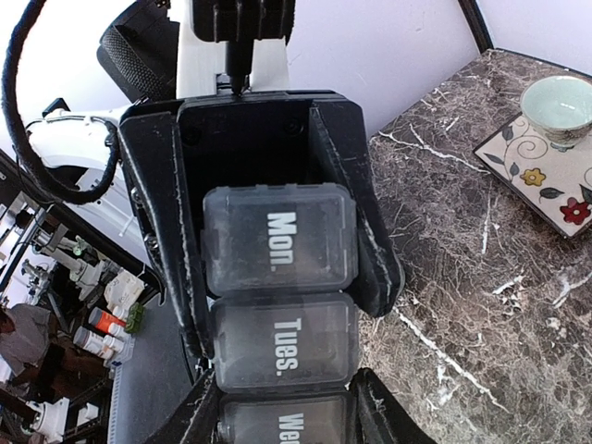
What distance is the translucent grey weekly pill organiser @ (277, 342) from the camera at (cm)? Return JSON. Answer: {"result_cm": 8.0}
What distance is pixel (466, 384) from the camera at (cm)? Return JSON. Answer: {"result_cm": 25.4}
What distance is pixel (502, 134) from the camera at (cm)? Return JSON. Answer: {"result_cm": 38.3}
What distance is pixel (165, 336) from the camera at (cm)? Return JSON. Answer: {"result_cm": 64.1}
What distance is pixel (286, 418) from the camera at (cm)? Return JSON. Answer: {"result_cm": 7.9}
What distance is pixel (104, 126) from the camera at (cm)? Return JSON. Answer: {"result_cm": 25.0}
